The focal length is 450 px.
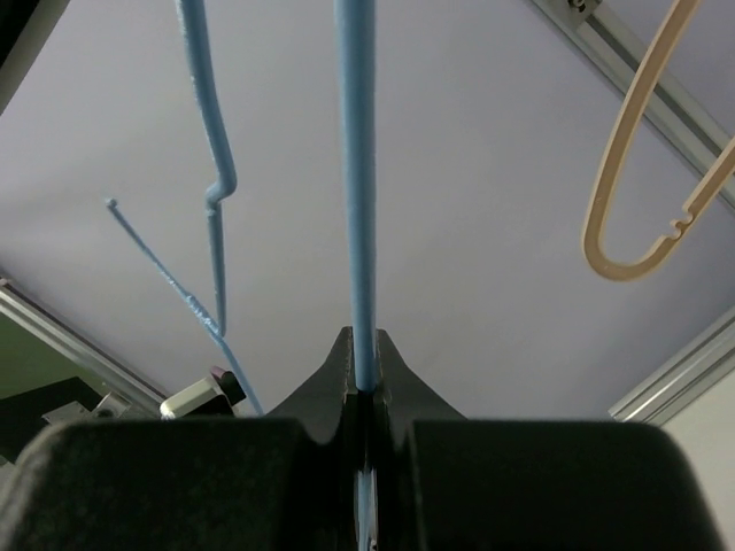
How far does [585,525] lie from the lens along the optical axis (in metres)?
0.029

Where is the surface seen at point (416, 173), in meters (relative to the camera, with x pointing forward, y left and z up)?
(0.559, -0.055, 0.132)

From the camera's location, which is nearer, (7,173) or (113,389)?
(7,173)

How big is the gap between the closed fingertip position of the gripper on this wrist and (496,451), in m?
0.118

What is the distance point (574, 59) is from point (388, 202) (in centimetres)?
26.8

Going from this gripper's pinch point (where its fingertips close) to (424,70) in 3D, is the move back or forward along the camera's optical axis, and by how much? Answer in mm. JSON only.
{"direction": "forward", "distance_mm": 370}

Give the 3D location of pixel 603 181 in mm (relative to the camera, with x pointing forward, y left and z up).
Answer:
(347, -180, 77)

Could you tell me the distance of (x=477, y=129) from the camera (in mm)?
538

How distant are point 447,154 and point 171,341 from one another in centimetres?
47.5

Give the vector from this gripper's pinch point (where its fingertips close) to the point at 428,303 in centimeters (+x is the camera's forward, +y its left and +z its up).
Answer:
(46.8, -7.9, -1.2)

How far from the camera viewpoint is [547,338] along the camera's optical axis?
24.64 inches

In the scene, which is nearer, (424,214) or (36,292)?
(424,214)

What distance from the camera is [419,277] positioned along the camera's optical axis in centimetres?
60.5

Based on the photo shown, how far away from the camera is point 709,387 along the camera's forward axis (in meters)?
0.560

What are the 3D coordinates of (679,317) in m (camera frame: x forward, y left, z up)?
(0.603, -0.416, -0.050)

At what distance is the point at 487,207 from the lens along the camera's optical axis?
1.866ft

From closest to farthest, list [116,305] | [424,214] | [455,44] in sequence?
1. [455,44]
2. [424,214]
3. [116,305]

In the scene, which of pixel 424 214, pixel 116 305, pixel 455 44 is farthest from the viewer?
pixel 116 305

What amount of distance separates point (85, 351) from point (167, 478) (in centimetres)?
75.6

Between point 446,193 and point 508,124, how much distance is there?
10.8 cm

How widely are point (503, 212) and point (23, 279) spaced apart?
27.10 inches

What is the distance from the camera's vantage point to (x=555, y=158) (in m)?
0.545

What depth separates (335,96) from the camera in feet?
1.748

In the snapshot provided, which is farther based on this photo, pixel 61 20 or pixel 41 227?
pixel 41 227

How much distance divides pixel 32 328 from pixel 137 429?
31.07 inches

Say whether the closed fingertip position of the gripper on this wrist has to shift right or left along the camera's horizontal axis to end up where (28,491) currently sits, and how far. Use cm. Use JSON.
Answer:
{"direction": "left", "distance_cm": 2.2}

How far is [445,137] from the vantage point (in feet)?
1.782
